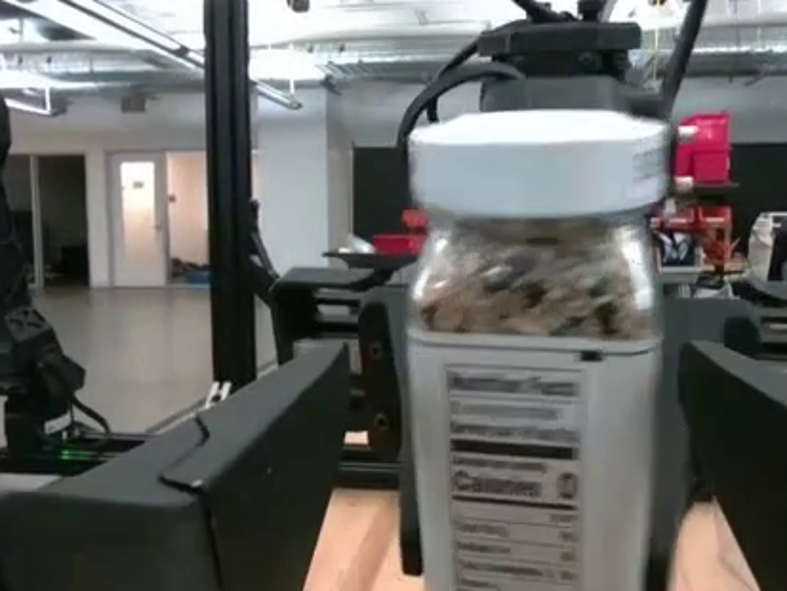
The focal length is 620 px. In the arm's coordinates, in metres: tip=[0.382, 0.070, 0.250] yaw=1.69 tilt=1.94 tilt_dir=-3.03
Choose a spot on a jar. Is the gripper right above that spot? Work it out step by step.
Jar: pixel (538, 361)
Where the gripper would land: (513, 478)
Offset right in the image ~ 0.003 m
Offset up in the image ~ -0.008 m (measured in the arm's xy plane; from this camera angle, the point appears above the landing spot)
Image right, in the arm's axes = (cos(yaw), sin(yaw)) = (cos(1.69), sin(1.69)) = (-0.119, 0.993)
Image up, in the arm's axes = (-sin(yaw), cos(yaw)) = (-0.993, -0.119)
Move = offset right * image right + offset up * image up = 0.003 * (-0.119, 0.993) + (-0.008) * (-0.993, -0.119) = (0.008, 0.004) m
New position = tip + move = (0.382, 0.070) + (0.008, 0.004) = (0.390, 0.074) m
Distance to move = sqrt(0.008**2 + 0.004**2) = 0.009 m
Lined up (within 0.02 m)? 0.009 < 0.02, so yes
